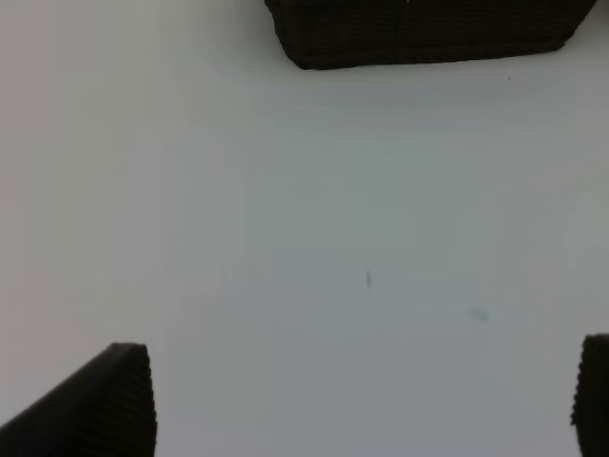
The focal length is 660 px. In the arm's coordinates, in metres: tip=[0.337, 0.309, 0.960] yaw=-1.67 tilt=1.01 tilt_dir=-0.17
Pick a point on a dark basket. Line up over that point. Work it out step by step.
Dark basket: pixel (339, 16)
Spot straight below the gripper: below the picture
Offset right in the picture ≈ 0.016 m
Offset up in the picture ≈ 0.335 m
Picture right, in the arm's axes = (cos(yaw), sin(yaw)) = (cos(-1.67), sin(-1.67)) = (-0.099, -0.995)
Picture up, in the arm's axes = (-sin(yaw), cos(yaw)) = (0.995, -0.099)
Move = offset right * picture right + offset up * picture up = 0.016 * (-0.099, -0.995) + 0.335 * (0.995, -0.099) = (0.332, -0.049) m
Target = tip + move = (0.337, 0.309) + (0.332, -0.049) = (0.669, 0.260) m
Distance to move = sqrt(0.332^2 + (-0.049)^2) = 0.336 m
Lined up to begin with (within 0.02 m)? 0.336 >= 0.02, so no
